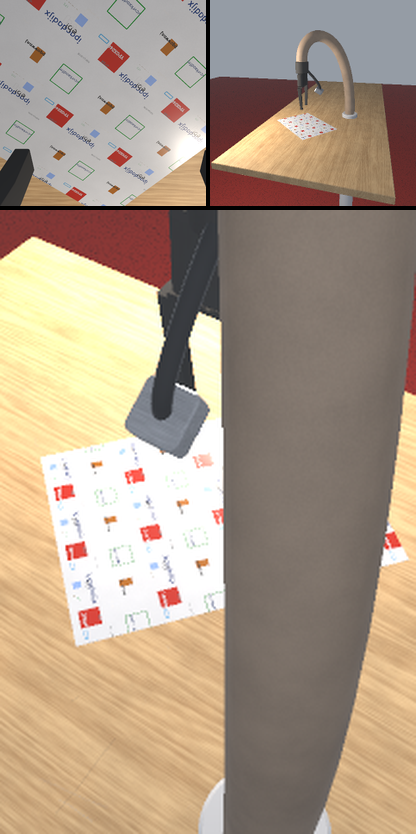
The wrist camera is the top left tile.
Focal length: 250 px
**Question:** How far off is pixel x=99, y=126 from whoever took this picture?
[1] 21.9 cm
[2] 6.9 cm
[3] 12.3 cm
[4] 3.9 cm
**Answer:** [1]

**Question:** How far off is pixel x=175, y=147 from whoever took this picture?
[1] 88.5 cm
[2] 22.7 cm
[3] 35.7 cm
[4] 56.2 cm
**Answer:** [2]

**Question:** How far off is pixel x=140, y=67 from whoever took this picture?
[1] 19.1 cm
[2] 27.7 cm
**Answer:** [1]

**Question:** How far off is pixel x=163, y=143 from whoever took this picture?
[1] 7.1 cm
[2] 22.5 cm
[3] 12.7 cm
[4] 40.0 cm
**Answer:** [2]

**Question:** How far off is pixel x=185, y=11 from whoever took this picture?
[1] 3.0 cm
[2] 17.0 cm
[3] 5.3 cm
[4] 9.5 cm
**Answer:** [2]

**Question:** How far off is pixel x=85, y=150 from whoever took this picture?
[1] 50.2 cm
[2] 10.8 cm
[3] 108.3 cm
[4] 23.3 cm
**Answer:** [4]

